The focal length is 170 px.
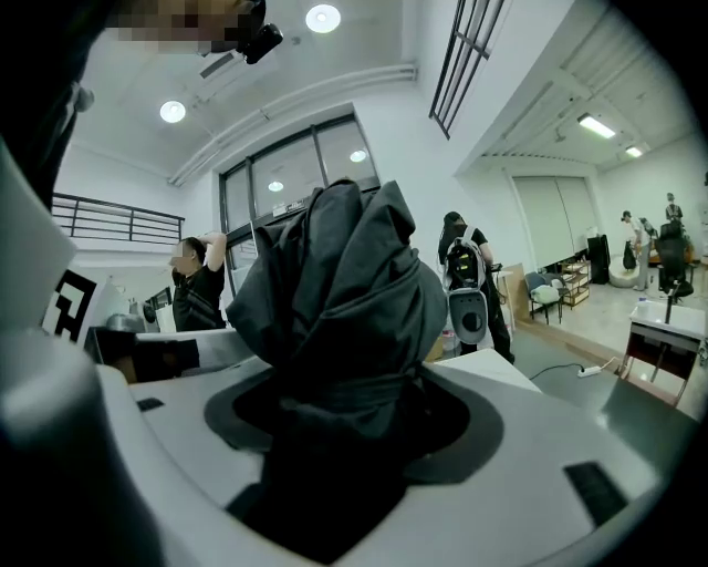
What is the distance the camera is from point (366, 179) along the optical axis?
2.634 metres

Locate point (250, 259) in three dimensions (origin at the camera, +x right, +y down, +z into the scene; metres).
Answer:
(-2.175, -0.437, 3.222)

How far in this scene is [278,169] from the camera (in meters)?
3.032

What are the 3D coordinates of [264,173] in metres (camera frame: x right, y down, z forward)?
(-1.954, -2.374, 3.096)

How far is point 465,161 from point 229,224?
4.753 m

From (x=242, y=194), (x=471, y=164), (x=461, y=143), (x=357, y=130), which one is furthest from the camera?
(x=242, y=194)

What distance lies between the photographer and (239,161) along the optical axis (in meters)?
3.039

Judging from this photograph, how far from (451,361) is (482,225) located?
2.576 meters

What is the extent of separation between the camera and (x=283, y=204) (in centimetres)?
300.8

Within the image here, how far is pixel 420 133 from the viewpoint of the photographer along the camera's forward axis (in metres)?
2.182

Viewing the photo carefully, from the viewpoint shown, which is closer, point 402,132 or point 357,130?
point 402,132

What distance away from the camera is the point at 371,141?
2.363 m

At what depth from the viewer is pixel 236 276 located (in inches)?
130.41

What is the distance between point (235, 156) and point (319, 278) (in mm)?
4793

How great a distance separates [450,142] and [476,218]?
4.016ft

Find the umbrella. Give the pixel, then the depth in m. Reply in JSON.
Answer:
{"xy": [344, 288], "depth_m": 0.089}

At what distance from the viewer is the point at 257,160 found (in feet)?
10.175

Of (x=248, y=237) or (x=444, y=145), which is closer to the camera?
(x=444, y=145)
